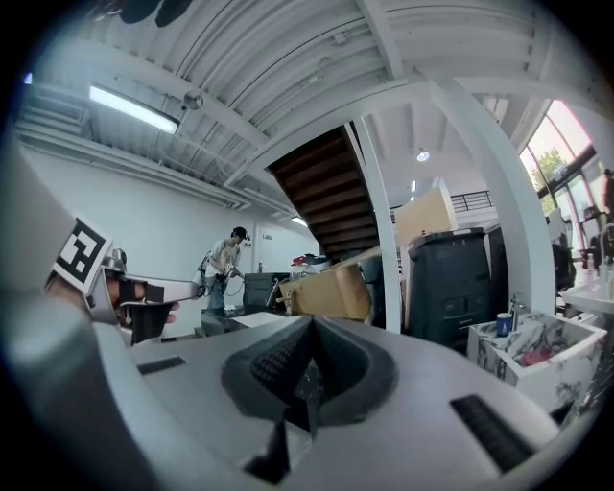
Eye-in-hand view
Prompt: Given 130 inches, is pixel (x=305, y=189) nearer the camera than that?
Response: Yes.

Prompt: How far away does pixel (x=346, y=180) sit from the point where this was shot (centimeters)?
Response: Approximately 194.4 centimeters.

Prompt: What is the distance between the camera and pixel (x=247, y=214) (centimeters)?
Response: Approximately 327.1 centimeters.

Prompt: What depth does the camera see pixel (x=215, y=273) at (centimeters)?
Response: Approximately 167.3 centimeters.

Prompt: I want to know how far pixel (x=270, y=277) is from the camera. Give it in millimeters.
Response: Approximately 1375 millimeters.

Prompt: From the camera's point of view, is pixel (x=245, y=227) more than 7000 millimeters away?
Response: No.

